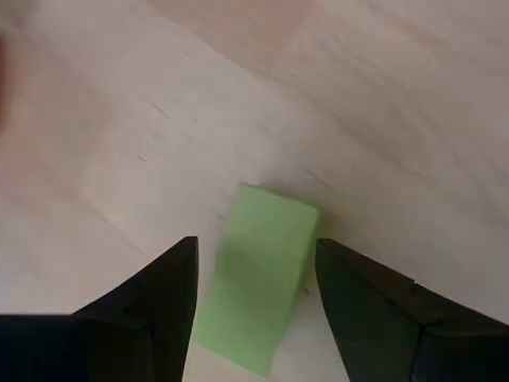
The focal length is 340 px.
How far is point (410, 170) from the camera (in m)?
0.128
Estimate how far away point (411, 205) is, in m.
0.127
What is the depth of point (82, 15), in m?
0.179
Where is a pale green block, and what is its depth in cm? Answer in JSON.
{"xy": [267, 247], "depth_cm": 11.3}
